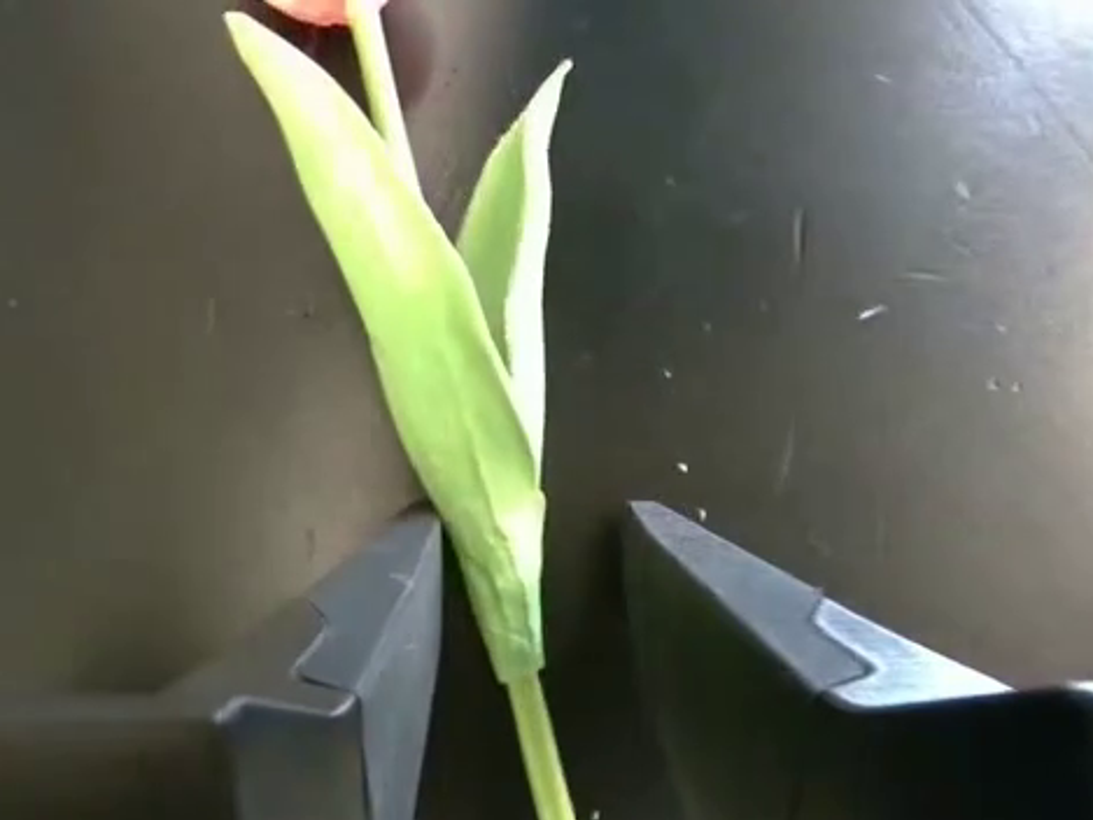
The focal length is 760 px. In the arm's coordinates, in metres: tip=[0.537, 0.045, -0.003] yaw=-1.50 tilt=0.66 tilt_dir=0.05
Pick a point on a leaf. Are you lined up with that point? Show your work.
Leaf: at (481, 525)
Going straight down, the gripper lands at: (551, 539)
Gap right in the picture ≈ -0.010 m
Gap up in the picture ≈ 0.001 m
Picture right, in the arm's axes = (cos(yaw), sin(yaw)) = (cos(-1.50), sin(-1.50)) = (0.071, -0.997)
Picture up, in the arm's axes = (-sin(yaw), cos(yaw)) = (0.997, 0.071)
Move = gap right · picture right + gap up · picture up = -0.010 · (0.071, -0.997) + 0.001 · (0.997, 0.071) = (0.000, 0.010) m
Target = tip + move = (0.537, 0.045) + (0.000, 0.010) = (0.537, 0.055) m
Length of the move = √(0.000² + 0.010²) = 0.010 m
Lined up (within 0.02 m)? 0.010 < 0.02, so yes
